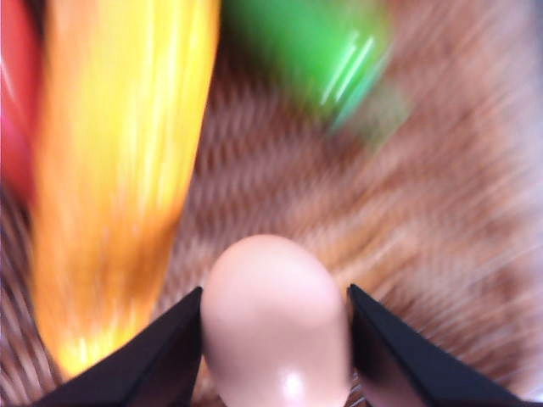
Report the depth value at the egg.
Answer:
about 97mm
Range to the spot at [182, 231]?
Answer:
about 168mm
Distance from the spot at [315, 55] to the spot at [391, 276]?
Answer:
about 113mm
